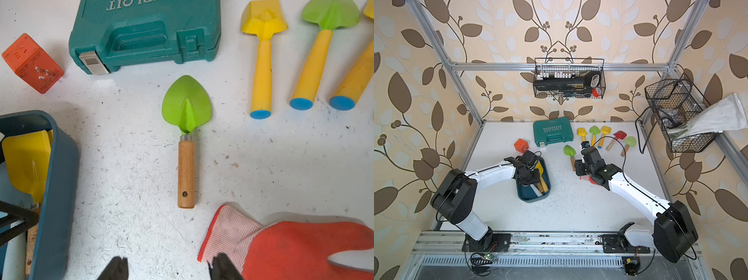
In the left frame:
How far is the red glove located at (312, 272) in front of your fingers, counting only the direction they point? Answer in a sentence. To be level with the red glove located at (312, 272), the gripper must still advance 5.7 centimeters.
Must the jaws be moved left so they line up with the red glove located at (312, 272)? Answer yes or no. No.
